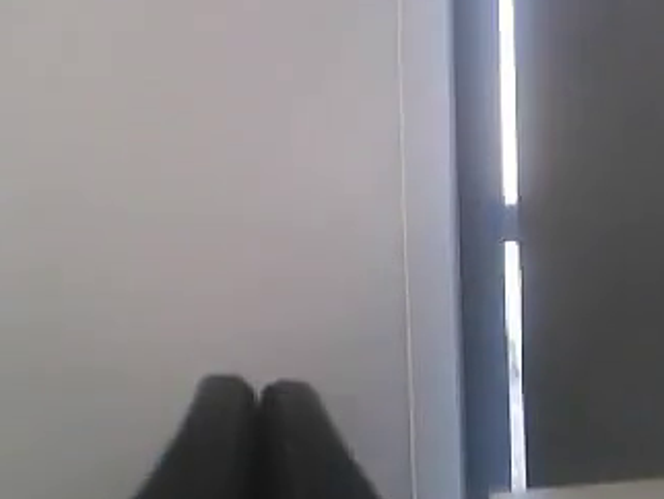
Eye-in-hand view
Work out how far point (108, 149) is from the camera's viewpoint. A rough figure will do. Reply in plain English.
105 cm or so.

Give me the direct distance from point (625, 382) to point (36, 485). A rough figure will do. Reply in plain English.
About 61 cm, straight-line.

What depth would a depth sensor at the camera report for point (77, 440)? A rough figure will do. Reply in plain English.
108 cm, roughly.

